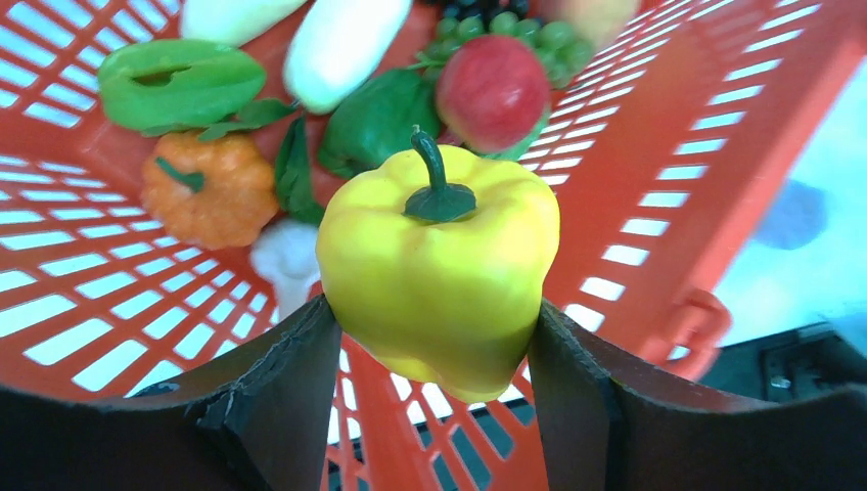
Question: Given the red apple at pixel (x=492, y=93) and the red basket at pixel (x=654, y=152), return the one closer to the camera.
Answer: the red basket

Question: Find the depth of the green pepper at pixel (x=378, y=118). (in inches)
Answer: 11.8 inches

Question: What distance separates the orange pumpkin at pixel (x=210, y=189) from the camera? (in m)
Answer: 0.271 meters

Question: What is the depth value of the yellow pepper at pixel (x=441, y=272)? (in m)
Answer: 0.107 meters

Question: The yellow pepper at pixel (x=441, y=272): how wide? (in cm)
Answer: 6.4 centimeters

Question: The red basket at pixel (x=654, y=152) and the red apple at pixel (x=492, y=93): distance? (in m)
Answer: 0.106 meters

